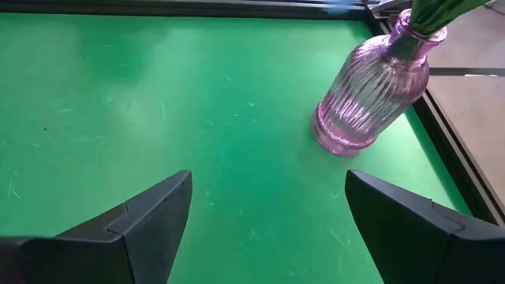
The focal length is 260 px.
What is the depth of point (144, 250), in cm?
6.5
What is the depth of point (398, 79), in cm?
17.4
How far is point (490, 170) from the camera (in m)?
1.335
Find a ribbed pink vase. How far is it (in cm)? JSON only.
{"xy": [371, 94], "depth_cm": 18.7}
